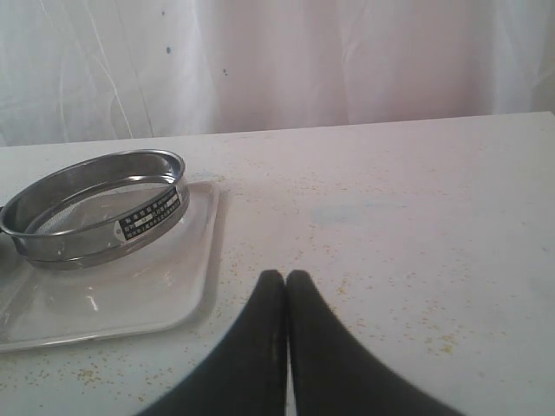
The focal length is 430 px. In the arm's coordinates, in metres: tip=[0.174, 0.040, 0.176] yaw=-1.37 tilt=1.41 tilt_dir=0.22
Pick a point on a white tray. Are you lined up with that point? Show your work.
White tray: pixel (130, 294)
Where the gripper would land if lowered straight down: below the picture
Error right in the picture ~ -0.162 m
Error up in the picture ~ 0.224 m
Picture right, in the arm's axes = (cos(yaw), sin(yaw)) = (cos(-1.37), sin(-1.37)) = (0.199, -0.980)
Picture up, in the arm's axes = (-sin(yaw), cos(yaw)) = (0.980, 0.199)
Move = error right * picture right + error up * picture up = -0.162 * (0.199, -0.980) + 0.224 * (0.980, 0.199) = (0.187, 0.203) m
Goal = tip + move = (0.174, 0.040) + (0.187, 0.203) = (0.361, 0.243) m
Distance to move = sqrt(0.187**2 + 0.203**2) = 0.276 m
Lined up (within 0.02 m)? 0.276 >= 0.02, so no
